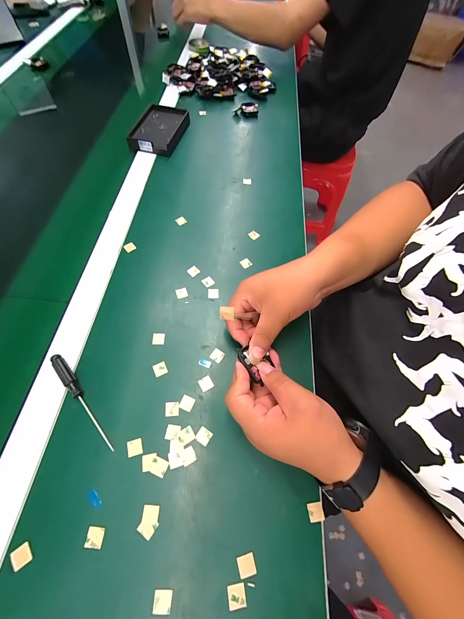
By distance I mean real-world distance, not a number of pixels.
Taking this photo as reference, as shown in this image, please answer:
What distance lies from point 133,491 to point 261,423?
154 millimetres

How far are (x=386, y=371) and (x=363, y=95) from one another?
953 mm

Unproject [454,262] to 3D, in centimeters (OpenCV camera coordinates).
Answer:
(18.8, -3.9, 20.9)

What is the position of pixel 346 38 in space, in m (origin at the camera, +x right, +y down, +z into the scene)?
(0.323, -0.770, 0.701)

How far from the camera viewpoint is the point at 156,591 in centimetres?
21.2

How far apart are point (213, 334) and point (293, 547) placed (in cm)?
23.3

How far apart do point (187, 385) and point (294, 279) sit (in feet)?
0.59

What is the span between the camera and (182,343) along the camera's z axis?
319 mm

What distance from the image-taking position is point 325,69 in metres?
0.77

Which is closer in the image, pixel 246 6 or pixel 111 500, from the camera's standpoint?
pixel 111 500

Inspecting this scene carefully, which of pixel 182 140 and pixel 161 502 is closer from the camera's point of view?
pixel 161 502

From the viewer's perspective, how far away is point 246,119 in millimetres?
570

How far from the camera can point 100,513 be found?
23.3 cm

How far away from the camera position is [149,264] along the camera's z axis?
0.37 m

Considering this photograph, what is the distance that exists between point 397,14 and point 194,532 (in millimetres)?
1203

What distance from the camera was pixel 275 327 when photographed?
0.27 metres

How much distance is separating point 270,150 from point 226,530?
2.108 feet

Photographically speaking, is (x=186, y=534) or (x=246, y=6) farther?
(x=246, y=6)

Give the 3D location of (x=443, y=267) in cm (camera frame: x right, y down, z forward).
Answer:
(18.7, -3.7, 21.7)

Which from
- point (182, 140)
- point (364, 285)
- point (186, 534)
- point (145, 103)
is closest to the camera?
point (186, 534)

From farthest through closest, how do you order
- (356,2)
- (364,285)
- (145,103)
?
1. (145,103)
2. (356,2)
3. (364,285)

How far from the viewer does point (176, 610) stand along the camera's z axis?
0.677 ft

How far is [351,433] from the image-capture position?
252 mm
